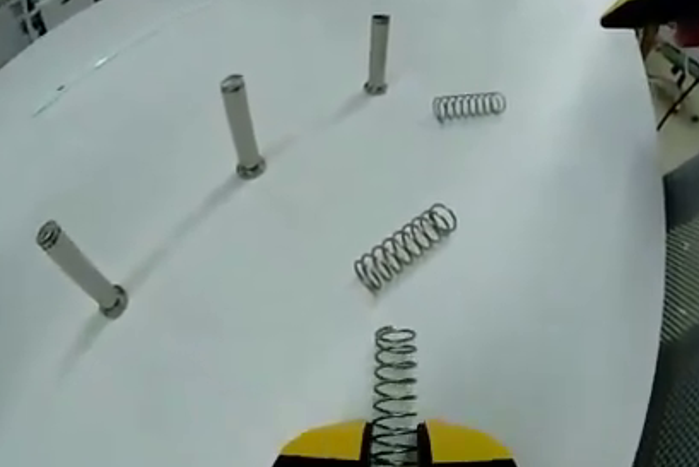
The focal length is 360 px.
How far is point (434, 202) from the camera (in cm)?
18.5
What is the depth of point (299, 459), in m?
0.079
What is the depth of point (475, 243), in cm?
17.3
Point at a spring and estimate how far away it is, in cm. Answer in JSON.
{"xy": [395, 375], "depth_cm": 13.4}
